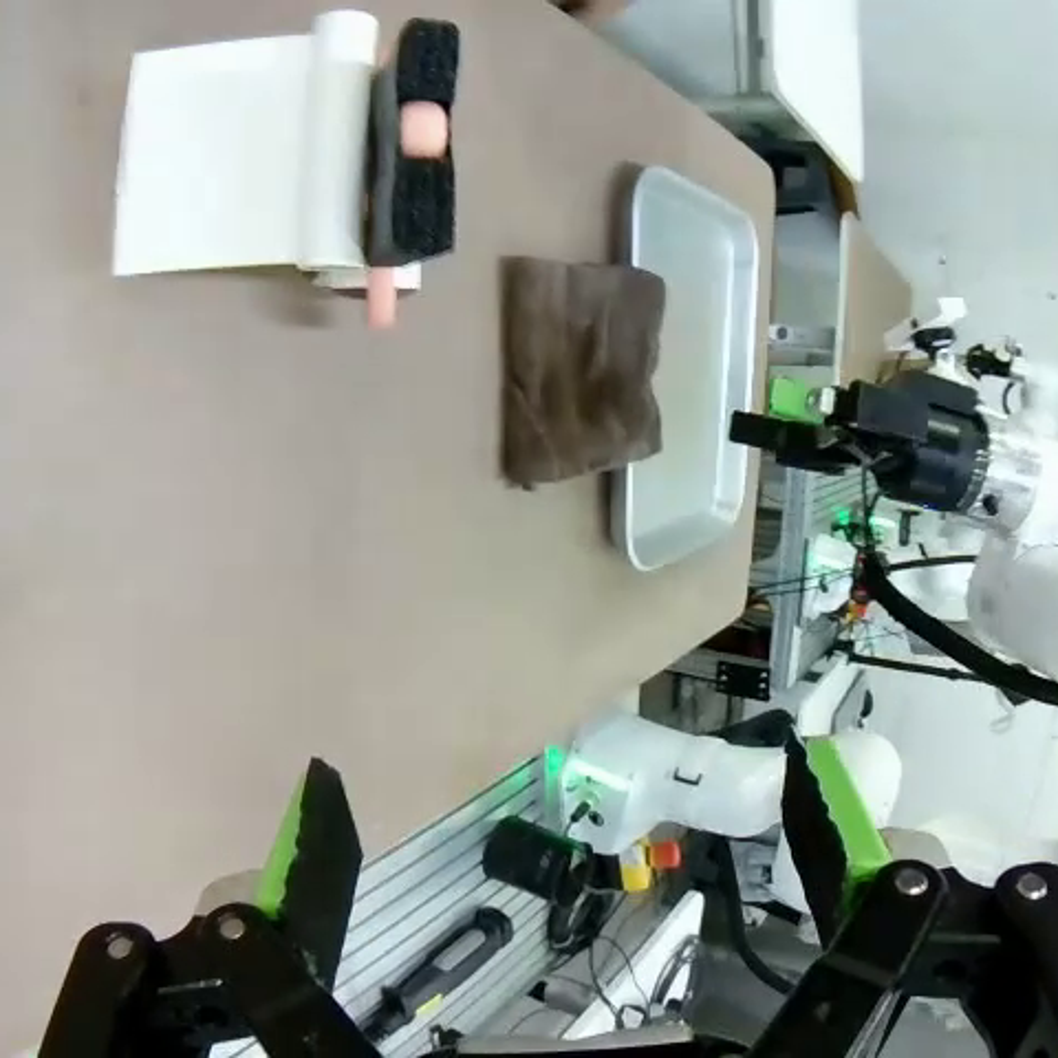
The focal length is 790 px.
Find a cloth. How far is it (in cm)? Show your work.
Pixel: (580, 320)
Edge pixels: (584, 265), (584, 472)
Size in the image = 472 - 265 = 207 px
Actual size ≈ 15.2 cm
Distance from the camera = focal length × actual size / size in the image = 790 × 15.2 / 207 = 58.0 cm
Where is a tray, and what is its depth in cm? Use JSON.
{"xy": [677, 501], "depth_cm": 80.9}
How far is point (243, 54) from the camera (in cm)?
26.1
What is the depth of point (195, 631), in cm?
35.2
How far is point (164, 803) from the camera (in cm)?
34.5
